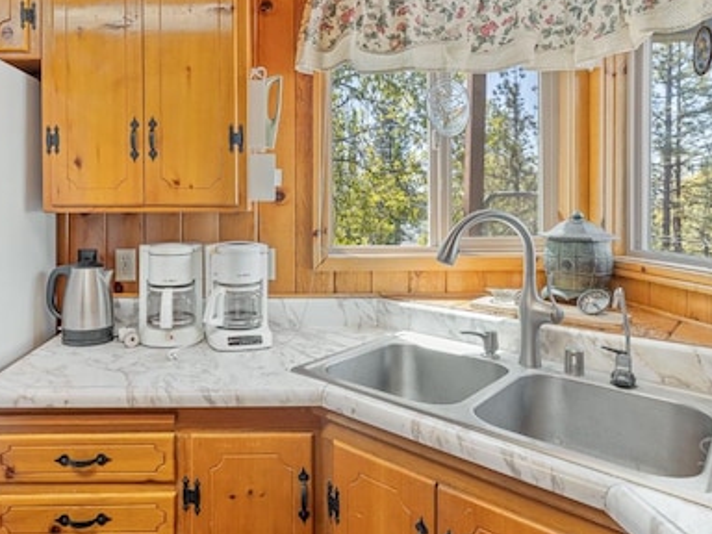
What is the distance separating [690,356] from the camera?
1350 millimetres

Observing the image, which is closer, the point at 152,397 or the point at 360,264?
the point at 152,397

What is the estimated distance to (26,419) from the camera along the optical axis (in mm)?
1125

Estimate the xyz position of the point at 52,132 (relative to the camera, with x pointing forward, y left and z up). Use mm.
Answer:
(1331, 914, 403)

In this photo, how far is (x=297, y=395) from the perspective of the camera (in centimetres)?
124

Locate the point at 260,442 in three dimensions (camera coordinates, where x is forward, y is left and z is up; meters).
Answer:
(1.25, 0.24, -0.43)

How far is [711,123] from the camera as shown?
1.61 m

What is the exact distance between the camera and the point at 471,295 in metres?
1.95

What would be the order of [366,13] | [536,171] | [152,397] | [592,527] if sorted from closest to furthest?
[592,527], [152,397], [366,13], [536,171]

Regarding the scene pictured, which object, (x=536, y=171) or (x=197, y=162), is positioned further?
(x=536, y=171)

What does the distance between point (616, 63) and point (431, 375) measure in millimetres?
1248

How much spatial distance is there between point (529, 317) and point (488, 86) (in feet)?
3.15

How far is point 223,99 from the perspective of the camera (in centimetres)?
141

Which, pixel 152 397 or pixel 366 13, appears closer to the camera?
pixel 152 397

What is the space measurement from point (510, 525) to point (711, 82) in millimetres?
1360

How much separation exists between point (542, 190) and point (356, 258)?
0.76m

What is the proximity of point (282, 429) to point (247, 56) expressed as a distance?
1.06 metres

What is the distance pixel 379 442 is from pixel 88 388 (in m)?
0.70

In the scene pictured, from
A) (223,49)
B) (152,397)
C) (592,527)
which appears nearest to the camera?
(592,527)

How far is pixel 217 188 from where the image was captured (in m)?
1.45

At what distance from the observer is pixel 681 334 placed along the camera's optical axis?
150 centimetres

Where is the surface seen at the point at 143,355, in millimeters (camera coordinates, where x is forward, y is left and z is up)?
(1420, 636, -261)

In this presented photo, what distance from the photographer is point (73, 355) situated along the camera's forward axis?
4.53 ft
